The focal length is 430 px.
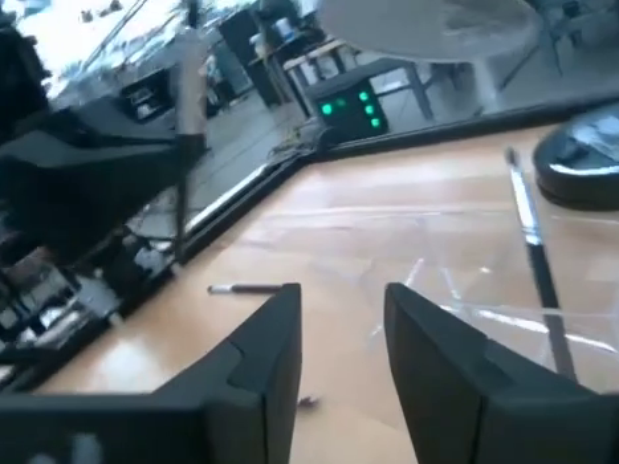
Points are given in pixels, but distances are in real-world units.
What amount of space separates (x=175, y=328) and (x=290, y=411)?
0.452 m

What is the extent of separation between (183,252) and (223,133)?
13.753 feet

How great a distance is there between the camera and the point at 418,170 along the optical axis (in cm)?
52.1

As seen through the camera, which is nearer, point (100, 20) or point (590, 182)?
point (590, 182)

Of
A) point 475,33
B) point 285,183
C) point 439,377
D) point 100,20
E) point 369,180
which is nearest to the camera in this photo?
point 439,377

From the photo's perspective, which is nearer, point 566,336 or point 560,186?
point 566,336

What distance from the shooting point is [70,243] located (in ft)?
0.648

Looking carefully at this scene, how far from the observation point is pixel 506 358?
0.065 m

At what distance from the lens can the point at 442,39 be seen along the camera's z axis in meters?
0.288

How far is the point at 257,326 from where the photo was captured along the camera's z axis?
0.249 ft

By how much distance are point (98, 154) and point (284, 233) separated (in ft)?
1.289

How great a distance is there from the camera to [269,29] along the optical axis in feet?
12.789

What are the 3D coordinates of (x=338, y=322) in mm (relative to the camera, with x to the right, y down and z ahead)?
(24, 74, 351)

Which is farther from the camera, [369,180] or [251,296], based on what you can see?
[369,180]

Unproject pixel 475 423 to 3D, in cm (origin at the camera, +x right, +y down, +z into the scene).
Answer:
(2.4, 2.8, 6.3)

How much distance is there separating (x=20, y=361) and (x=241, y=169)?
3806 mm

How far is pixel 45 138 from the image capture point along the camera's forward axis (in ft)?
0.633

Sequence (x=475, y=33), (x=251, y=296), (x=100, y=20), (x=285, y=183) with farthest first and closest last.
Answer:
(x=100, y=20), (x=285, y=183), (x=251, y=296), (x=475, y=33)

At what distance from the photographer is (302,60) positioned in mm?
3774

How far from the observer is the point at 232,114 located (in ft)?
15.286

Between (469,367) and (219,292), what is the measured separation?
476mm

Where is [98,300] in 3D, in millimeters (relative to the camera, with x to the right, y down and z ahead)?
(-300, 97, 609)

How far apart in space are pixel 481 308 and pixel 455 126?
33.7 centimetres
